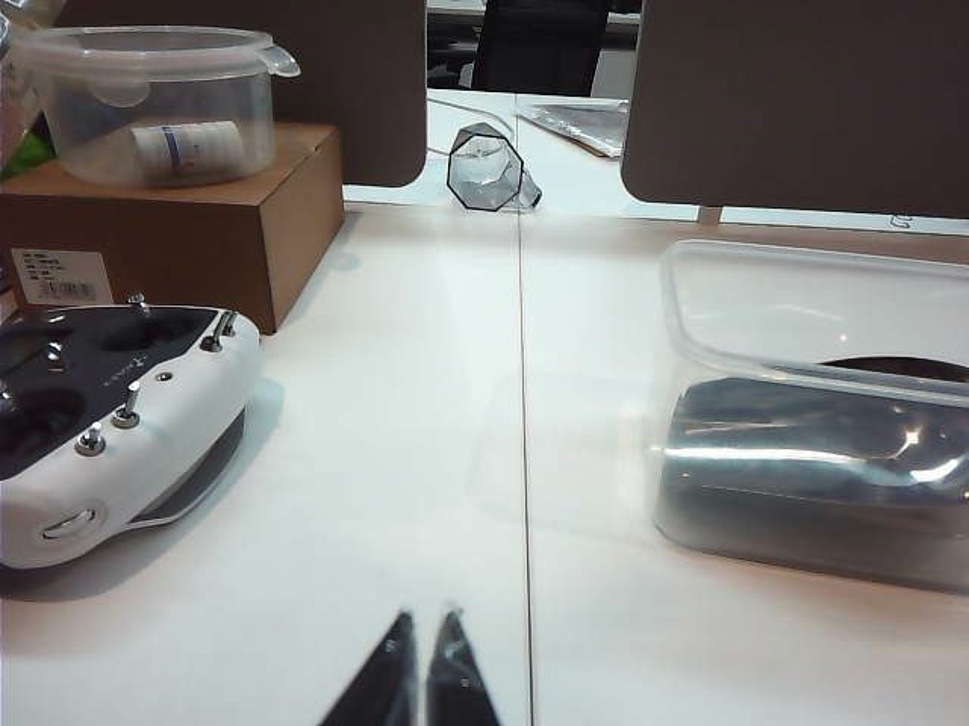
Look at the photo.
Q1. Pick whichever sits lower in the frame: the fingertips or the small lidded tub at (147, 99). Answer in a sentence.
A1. The fingertips are lower in the frame.

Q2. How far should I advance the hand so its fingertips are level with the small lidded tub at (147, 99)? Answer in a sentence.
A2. The along-axis distance from the fingertips to the small lidded tub at (147, 99) works out to 0.36 m.

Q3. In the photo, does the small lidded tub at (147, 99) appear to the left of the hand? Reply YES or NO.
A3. YES

